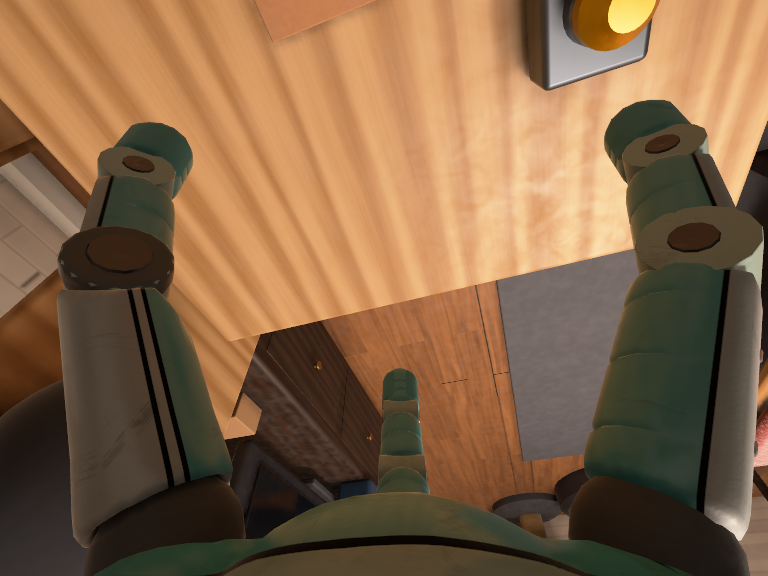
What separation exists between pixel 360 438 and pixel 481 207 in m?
1.515

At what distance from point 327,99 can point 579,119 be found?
0.816 feet

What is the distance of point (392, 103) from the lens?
34.2cm

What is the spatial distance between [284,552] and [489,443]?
2628 mm

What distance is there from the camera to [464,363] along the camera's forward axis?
5.842ft

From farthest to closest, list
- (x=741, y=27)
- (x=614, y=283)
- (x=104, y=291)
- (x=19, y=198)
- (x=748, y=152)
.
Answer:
(x=614, y=283) > (x=19, y=198) > (x=748, y=152) > (x=741, y=27) > (x=104, y=291)

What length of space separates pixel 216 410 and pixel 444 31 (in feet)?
2.190

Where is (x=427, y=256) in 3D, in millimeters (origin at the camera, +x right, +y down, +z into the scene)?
(57, -41, 461)

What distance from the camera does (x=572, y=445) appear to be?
231.4cm

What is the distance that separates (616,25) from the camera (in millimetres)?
230

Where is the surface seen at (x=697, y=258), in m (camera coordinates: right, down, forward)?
(0.054, -0.005, 0.061)

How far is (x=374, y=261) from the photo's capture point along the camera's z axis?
46.6 centimetres

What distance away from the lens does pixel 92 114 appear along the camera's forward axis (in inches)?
13.74

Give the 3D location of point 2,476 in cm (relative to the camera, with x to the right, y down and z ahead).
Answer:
(-31.2, 15.4, 28.9)

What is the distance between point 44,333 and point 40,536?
230mm

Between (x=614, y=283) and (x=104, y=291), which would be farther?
(x=614, y=283)

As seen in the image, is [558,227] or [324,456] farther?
[324,456]

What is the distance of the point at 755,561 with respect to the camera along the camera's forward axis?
2.702 m

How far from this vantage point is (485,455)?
2465mm

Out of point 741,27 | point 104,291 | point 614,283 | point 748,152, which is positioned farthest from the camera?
point 614,283

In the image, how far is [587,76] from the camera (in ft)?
0.944

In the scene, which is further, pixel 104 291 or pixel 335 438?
pixel 335 438

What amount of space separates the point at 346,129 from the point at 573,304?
4.639 ft
